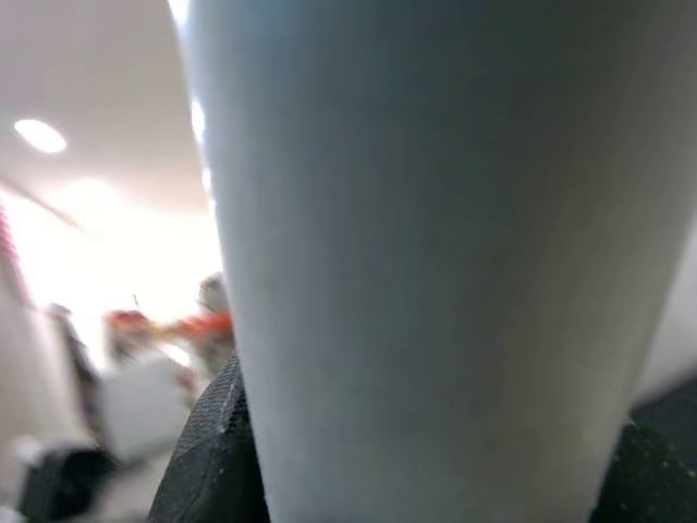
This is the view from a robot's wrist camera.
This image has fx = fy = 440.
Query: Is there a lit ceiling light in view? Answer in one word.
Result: Yes
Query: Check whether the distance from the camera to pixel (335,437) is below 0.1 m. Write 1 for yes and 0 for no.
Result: 1
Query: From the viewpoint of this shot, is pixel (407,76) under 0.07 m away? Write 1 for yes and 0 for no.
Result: 1
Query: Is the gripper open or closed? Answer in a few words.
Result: Open, around a pale object
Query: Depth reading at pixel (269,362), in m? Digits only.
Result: 0.058
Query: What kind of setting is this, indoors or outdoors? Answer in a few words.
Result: Indoors, in a bright room
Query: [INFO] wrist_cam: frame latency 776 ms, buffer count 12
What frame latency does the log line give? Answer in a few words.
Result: 776 ms
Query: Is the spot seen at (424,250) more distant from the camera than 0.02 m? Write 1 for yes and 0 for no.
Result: 1
